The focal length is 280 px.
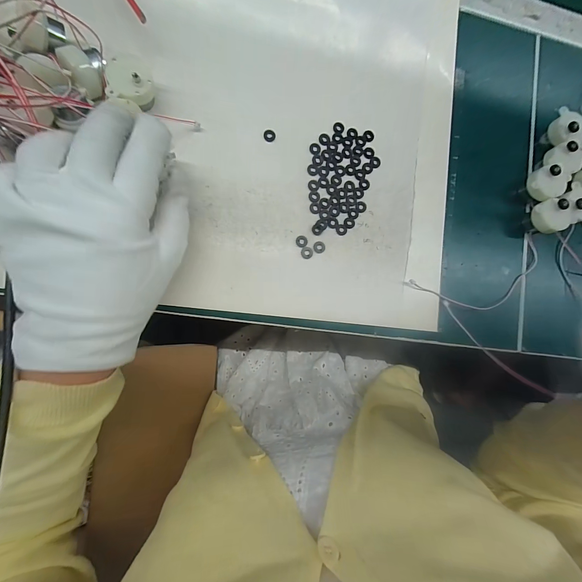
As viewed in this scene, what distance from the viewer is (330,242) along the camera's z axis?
254mm

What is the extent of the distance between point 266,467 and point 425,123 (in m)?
0.347

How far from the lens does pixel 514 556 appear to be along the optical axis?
0.156 m

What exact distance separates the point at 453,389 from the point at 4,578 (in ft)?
3.402

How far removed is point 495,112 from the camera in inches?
11.68

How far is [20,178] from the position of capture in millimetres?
144

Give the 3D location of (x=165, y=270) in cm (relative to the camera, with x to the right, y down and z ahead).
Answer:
(-8.4, -1.4, 18.7)

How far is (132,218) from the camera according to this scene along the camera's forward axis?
159 millimetres

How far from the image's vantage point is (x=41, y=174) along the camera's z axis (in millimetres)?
146

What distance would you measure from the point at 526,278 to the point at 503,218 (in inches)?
2.64

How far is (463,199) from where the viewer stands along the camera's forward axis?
0.283 m

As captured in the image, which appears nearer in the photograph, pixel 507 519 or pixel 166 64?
pixel 507 519

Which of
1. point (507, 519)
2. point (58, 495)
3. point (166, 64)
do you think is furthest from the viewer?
point (166, 64)

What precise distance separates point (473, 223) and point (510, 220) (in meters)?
0.045

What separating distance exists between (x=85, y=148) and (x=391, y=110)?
261 mm

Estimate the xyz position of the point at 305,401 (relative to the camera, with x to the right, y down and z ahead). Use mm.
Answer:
(16, 120, 301)

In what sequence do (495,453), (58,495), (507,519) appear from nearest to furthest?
1. (507,519)
2. (58,495)
3. (495,453)

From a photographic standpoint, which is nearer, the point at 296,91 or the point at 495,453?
the point at 296,91

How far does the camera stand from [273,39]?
0.840 feet

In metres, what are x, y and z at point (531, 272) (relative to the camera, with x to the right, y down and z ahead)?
(0.250, -0.019, 0.288)

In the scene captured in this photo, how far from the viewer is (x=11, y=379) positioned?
16.3cm

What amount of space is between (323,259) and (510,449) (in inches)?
10.25

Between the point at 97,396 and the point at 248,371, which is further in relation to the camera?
the point at 248,371
